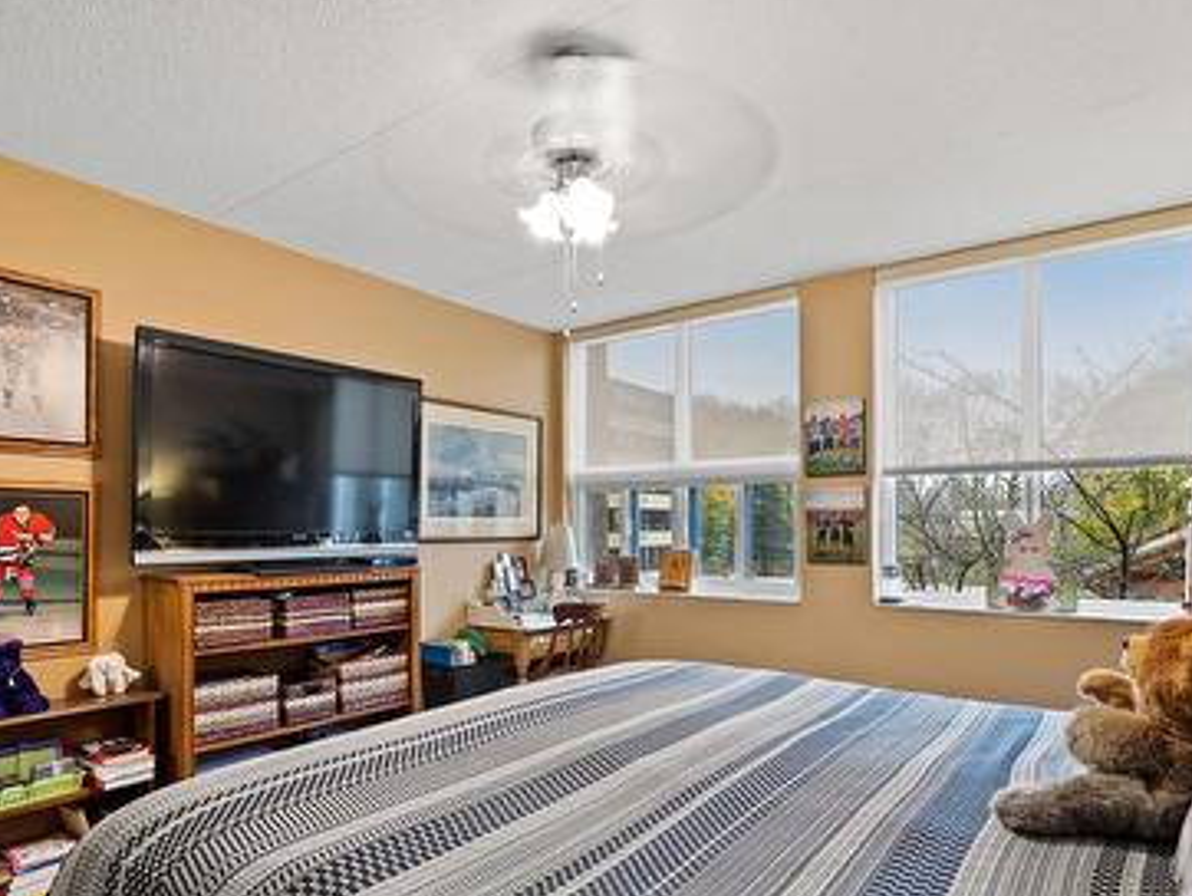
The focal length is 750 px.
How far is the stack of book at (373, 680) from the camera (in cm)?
321.3
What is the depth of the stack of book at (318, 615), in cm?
302.3
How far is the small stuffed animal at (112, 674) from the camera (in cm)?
259.2
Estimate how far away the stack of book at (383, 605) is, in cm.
326.7
